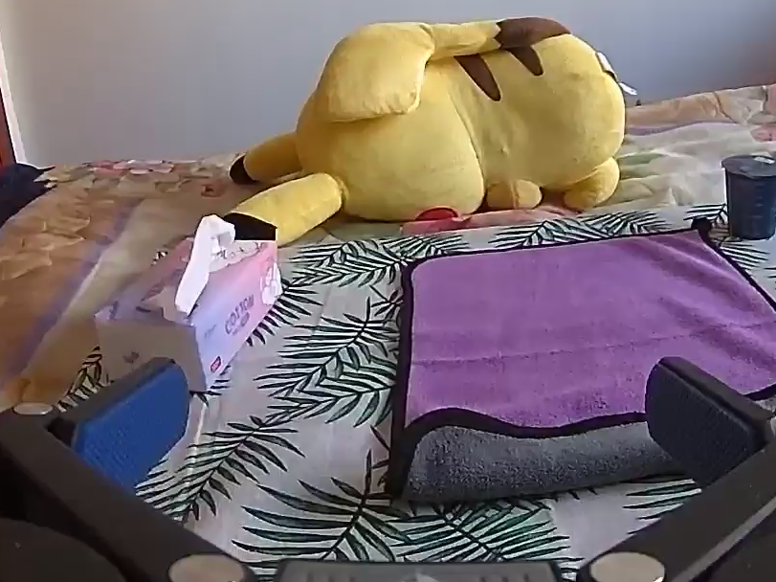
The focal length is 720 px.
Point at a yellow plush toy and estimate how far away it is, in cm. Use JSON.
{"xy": [487, 112], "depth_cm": 80.0}
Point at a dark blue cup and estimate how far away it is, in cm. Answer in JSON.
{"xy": [752, 177], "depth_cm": 60.4}
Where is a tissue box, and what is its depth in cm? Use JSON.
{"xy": [236, 298], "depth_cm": 51.3}
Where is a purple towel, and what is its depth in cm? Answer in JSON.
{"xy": [529, 349], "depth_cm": 48.0}
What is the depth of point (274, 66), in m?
1.80
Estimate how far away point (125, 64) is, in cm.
178.4
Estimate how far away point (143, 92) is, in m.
1.81
